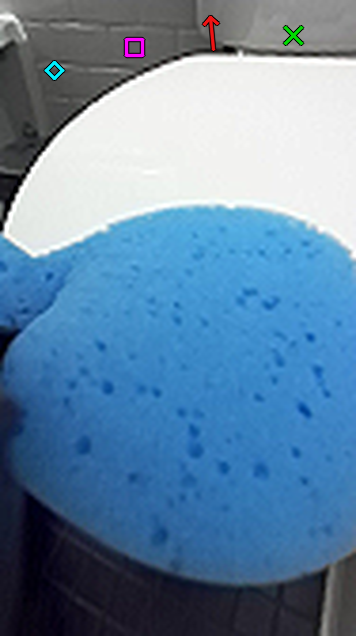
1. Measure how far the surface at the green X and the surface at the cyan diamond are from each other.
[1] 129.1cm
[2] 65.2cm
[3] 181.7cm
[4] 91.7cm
2
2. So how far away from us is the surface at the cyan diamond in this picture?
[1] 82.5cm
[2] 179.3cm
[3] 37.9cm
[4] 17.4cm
1
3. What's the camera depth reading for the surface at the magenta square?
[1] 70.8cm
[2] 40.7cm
1
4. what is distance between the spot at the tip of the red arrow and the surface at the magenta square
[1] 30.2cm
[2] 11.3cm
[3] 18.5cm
1
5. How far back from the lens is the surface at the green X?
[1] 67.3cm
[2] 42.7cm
2
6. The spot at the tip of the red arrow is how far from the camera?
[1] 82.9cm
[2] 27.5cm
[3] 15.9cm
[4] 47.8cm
4
